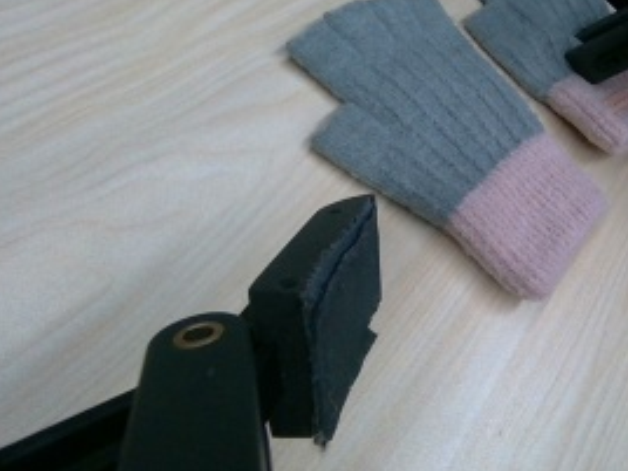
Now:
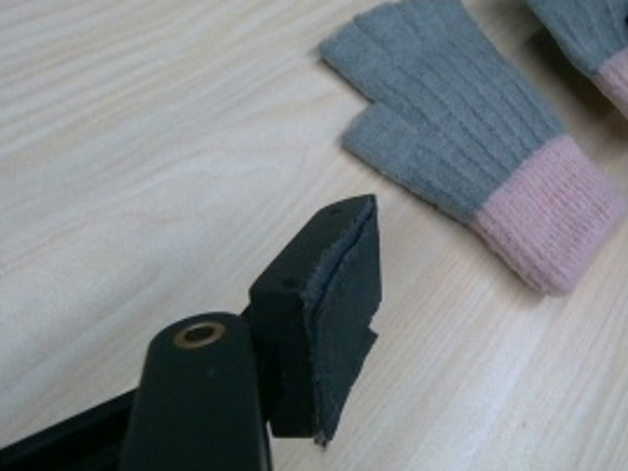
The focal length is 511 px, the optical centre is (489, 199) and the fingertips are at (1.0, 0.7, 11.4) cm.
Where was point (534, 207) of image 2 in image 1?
[510, 209]
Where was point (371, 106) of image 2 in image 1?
[341, 106]
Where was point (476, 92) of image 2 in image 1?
[451, 91]
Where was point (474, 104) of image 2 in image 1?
[449, 103]
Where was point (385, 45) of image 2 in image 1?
[356, 43]
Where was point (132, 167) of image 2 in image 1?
[84, 173]
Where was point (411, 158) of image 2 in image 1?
[382, 159]
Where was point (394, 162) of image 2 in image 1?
[365, 164]
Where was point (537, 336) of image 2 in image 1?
[514, 341]
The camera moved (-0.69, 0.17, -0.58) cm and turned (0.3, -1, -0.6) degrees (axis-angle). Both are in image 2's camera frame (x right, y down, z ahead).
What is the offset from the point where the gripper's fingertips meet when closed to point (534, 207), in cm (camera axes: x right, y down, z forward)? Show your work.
Match in image 1: (510, 209)
Lens distortion: small
Corrected for the turn = (510, 209) rotated by (-0.3, 1, 0.6) degrees = (519, 212)
Shift in x = 519 − 534 = -15 px
Pixels from centre = 519 − 489 = 30 px
Depth = (focal length × move right − pixels from centre × move ahead) / shift = (511 × (-0.69) − 30 × (-0.58)) / (-15) = (-352.59 − (-17.4)) / (-15) = -335.19 / (-15) = 22.3 cm
Right of the camera = (x − centre x) × depth / focal length = (534 − 489) × 22.3 / 511 = 2.0 cm
Down from the camera = (y − centre y) × depth / focal length = (207 − 199) × 22.3 / 511 = 0.3 cm
From the fingertips = (right, down, depth) − fingertips = (2.0, 0.3, 22.3) − (1.0, 0.7, 11.4) = (1.0, -0.4, 10.9) cm
Would closing now pinch that exact spot? no
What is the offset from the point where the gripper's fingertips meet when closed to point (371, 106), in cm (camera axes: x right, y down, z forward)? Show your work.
Match in image 1: (341, 106)
Lens distortion: small
Corrected for the turn = (341, 106) rotated by (-0.3, 1, 0.6) degrees = (352, 108)
Shift in x = 352 − 371 = -19 px
Pixels from centre = 352 − 489 = -137 px
Depth = (focal length × move right − pixels from centre × move ahead) / shift = (511 × (-0.69) − (-137) × (-0.58)) / (-19) = (-352.59 − 79.46) / (-19) = -432.05 / (-19) = 22.7 cm
Right of the camera = (x − centre x) × depth / focal length = (371 − 489) × 22.7 / 511 = -5.2 cm
Down from the camera = (y − centre y) × depth / focal length = (106 − 199) × 22.7 / 511 = -4.1 cm
From the fingertips = (right, down, depth) − fingertips = (-5.2, -4.1, 22.7) − (1.0, 0.7, 11.4) = (-6.2, -4.8, 11.3) cm
Would closing now pinch that exact spot? no
